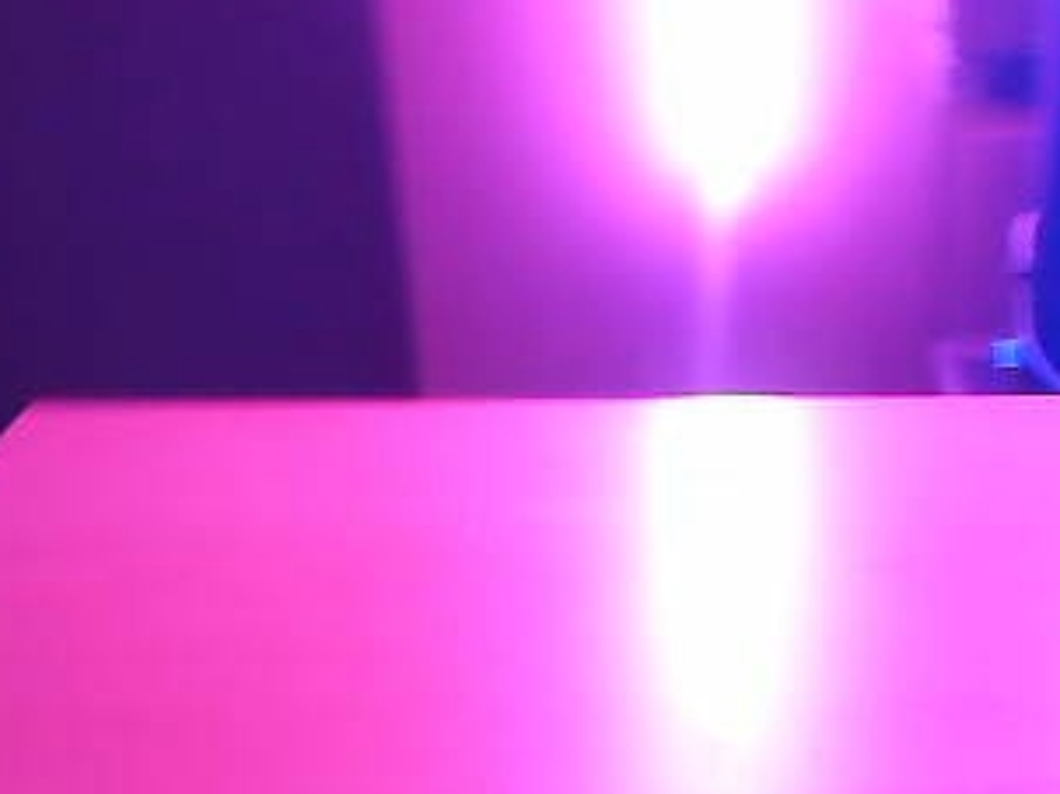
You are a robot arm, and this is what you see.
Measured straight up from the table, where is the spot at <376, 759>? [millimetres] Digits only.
0
